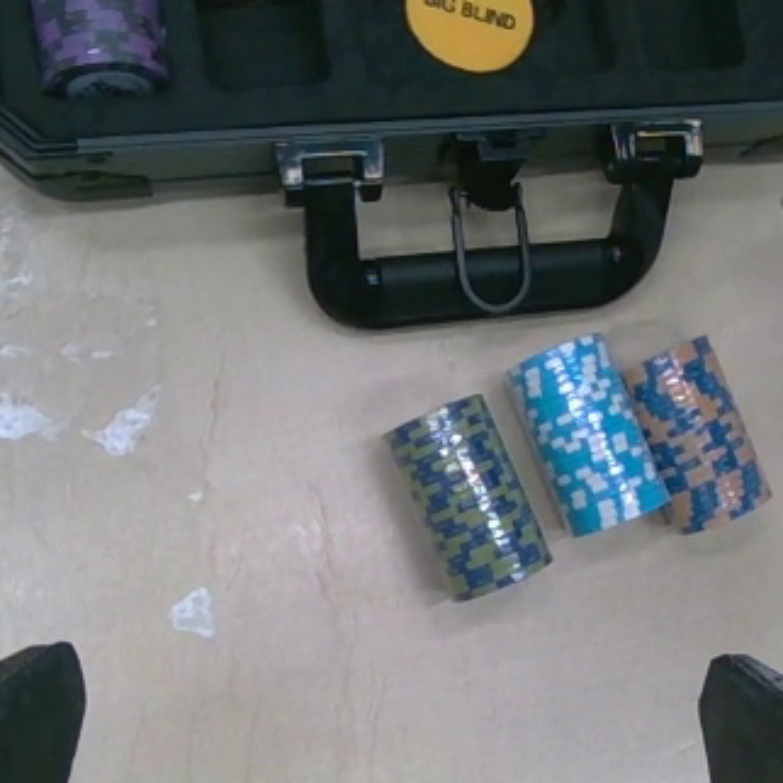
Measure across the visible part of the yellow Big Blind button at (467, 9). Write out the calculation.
Real span: about 4.7 cm
Endpoints: (407, 9), (533, 9)
Apparent span = 533 - 407 = 126 px
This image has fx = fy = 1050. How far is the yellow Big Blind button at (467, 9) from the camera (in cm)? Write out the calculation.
Depth = focal length * real span / apparent span = 1050 * 4.7 / 126 = 39.2 cm
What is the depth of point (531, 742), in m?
0.402
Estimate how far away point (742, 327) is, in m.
0.438
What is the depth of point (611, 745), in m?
0.410
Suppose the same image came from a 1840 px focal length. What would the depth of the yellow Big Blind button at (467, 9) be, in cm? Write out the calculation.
Depth = focal length * real span / apparent span = 1840 * 4.7 / 126 = 68.6 cm
